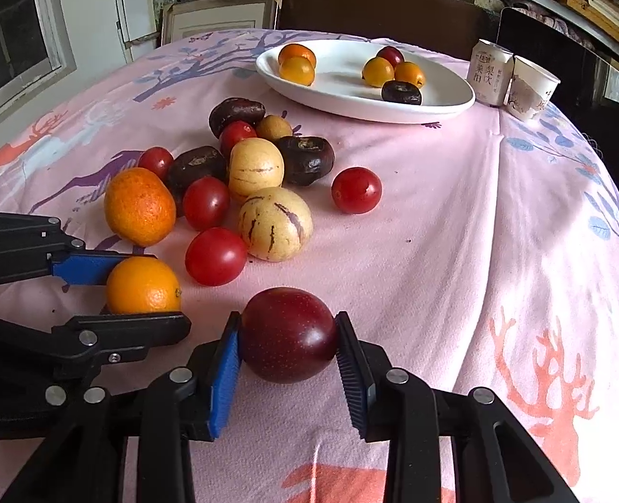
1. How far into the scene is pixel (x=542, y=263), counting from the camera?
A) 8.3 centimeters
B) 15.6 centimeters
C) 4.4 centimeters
B) 15.6 centimeters
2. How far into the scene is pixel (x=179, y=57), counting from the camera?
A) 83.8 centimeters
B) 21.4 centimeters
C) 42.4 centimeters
C) 42.4 centimeters
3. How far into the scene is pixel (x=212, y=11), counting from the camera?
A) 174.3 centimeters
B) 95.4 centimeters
B) 95.4 centimeters
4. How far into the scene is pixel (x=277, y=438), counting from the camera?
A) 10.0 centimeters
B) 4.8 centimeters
A) 10.0 centimeters
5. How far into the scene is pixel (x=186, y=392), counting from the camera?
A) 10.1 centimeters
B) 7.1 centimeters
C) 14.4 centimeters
B) 7.1 centimeters
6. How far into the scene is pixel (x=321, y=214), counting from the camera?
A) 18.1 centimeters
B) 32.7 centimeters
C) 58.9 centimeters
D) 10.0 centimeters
A) 18.1 centimeters
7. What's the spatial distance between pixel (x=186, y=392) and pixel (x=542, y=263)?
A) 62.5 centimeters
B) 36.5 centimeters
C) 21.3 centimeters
C) 21.3 centimeters
